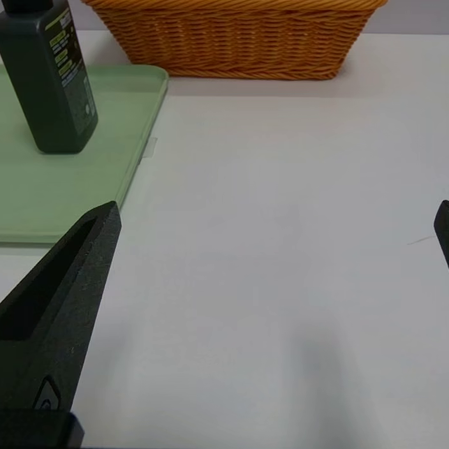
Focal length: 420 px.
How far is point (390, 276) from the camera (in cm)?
24.5
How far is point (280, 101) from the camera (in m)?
0.41
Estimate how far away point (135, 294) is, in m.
0.24
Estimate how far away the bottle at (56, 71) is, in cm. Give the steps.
Real span ≈ 5.5 cm
Endpoints: (12, 84), (84, 64)
Span in pixels = √((84 - 12)² + (84 - 64)²) = 75 px
Depth = focal length × real span / span in pixels = 420 × 5.5 / 75 = 30.8 cm
